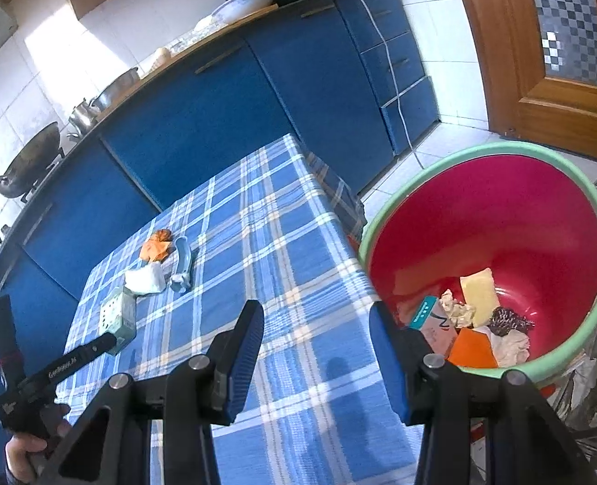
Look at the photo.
Prompt: How far away from the viewer does the surface at column 117, row 234 sit? (in m) Digits only.
Response: 0.659

Prompt: The surface at column 431, row 341 and the surface at column 211, row 31: which is further from the camera?
Response: surface at column 211, row 31

Prompt: how much behind the red bin at column 496, row 216 is the surface at column 408, row 173
(in m) Digits only.
Response: 0.809

Prompt: Estimate depth: the box at column 118, row 315. (in m) Digits only.
Response: 0.291

Prompt: how far away is the surface at column 504, row 143 from the camera in this shot
(in m) Digits only.
Response: 0.227

Prompt: Which has more distance from the camera: the surface at column 492, row 287 or the surface at column 354, row 397?
Response: surface at column 492, row 287

Prompt: Estimate, in the real 3D scene, the distance from the box at column 118, row 315 to the surface at column 431, row 341. (in m) Digits only.
Response: 0.382

